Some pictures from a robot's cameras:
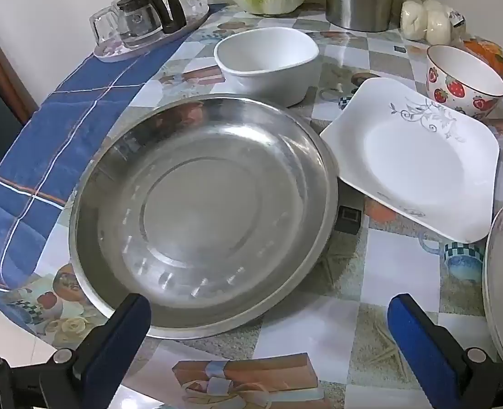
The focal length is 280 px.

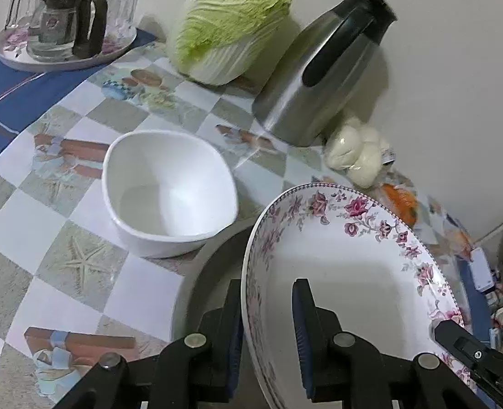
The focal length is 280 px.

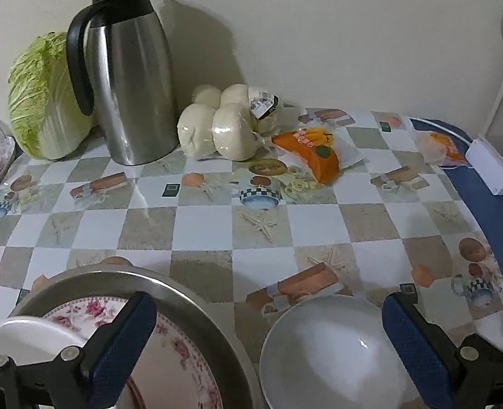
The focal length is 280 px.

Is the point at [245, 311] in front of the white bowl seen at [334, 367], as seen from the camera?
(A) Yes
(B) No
B
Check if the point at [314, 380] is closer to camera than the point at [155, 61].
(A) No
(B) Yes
B
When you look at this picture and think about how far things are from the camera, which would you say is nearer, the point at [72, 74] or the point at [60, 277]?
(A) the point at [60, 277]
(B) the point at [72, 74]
A
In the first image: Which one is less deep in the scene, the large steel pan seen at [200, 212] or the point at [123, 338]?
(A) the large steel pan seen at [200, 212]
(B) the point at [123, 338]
B
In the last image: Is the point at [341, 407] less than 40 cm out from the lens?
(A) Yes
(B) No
A
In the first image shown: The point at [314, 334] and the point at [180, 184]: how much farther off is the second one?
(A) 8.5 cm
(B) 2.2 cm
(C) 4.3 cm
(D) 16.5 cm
A
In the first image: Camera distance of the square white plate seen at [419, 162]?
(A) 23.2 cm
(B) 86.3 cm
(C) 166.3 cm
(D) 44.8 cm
A
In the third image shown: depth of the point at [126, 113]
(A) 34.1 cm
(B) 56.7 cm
A
